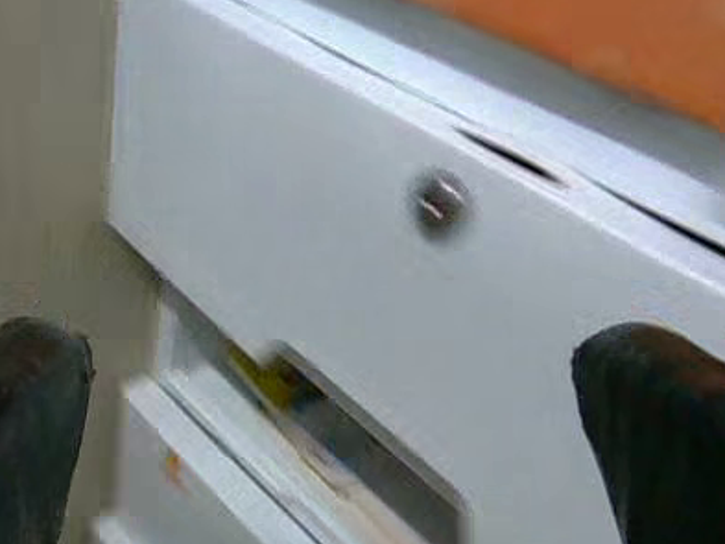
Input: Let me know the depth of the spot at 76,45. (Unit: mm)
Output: 349 millimetres.
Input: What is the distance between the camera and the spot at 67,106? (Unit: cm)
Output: 36.1 centimetres.
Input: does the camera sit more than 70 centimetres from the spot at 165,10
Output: No.
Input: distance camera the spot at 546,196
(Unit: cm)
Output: 23.9 centimetres.
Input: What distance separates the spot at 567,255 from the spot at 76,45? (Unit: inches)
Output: 9.8 inches.
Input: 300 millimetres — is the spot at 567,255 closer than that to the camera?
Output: Yes.
